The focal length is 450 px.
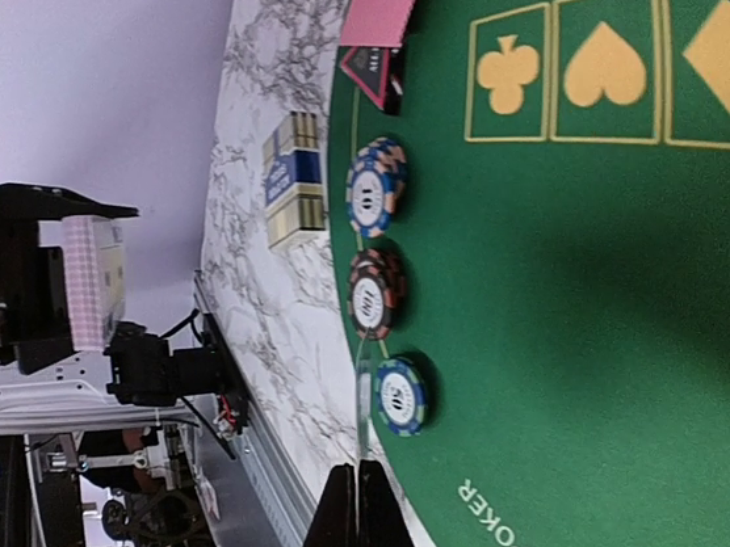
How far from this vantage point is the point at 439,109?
201 millimetres

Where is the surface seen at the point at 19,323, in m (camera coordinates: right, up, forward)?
(-0.205, -0.032, 0.214)

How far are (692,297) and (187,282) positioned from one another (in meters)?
0.740

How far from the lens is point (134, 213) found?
226 mm

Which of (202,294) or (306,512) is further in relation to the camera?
(202,294)

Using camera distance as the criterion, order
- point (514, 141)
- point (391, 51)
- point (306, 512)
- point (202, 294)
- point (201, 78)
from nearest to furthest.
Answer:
point (514, 141)
point (391, 51)
point (306, 512)
point (201, 78)
point (202, 294)

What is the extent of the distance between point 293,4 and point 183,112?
0.324 meters

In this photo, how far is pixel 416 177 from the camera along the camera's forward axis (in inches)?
8.56

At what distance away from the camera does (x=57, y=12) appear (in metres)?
0.448

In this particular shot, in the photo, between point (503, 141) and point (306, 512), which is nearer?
point (503, 141)

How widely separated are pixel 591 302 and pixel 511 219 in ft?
0.153

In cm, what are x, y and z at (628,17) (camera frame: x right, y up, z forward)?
(8.8, 8.3, 11.5)

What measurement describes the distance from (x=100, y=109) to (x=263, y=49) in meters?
0.300

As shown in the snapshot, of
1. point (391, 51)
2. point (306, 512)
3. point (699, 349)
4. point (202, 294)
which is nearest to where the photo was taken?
point (699, 349)

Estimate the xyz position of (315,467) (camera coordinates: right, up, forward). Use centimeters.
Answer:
(-3.8, -15.5, 33.7)

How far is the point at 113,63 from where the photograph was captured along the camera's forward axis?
0.523m

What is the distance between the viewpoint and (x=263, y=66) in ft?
1.379

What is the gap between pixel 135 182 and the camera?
2.025 feet

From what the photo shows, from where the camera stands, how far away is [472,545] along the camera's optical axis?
0.609 feet

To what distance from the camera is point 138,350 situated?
0.486m

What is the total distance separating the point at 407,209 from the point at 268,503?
1.260 ft

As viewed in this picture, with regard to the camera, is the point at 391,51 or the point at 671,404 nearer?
the point at 671,404

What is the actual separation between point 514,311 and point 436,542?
0.133 meters
